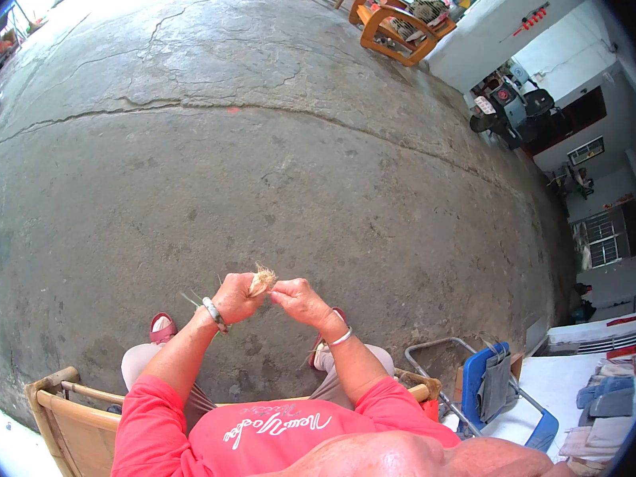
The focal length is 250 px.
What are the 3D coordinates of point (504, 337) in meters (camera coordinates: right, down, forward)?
(1.485, 0.761, 1.403)

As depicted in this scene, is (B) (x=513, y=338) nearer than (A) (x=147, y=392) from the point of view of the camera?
No

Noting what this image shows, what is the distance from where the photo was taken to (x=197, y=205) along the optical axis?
0.835 meters

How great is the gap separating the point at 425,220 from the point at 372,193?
35.5cm

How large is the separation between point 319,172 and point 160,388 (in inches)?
38.96

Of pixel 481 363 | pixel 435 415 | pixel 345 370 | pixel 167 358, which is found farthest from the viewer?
pixel 481 363

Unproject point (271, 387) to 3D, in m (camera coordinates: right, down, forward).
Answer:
(-0.163, 0.550, 0.775)

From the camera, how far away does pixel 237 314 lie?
375 mm

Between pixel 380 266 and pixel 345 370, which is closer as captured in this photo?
pixel 345 370

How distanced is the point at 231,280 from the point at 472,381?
888mm

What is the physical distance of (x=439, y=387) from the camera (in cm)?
67.3

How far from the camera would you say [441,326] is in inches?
44.45

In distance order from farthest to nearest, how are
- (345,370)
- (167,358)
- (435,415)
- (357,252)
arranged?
(357,252)
(435,415)
(345,370)
(167,358)

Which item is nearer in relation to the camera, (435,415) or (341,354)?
(341,354)

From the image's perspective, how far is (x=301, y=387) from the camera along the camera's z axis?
81.3 centimetres

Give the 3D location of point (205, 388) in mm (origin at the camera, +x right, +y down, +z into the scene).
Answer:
(-394, 536, 689)

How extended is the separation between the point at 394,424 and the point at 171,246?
2.746 feet

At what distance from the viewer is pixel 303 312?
408 millimetres

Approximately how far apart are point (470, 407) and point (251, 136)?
4.650 ft

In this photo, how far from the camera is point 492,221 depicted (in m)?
1.612

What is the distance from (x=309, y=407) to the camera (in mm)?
306

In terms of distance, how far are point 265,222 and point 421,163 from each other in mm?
1045

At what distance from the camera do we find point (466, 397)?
62.5cm
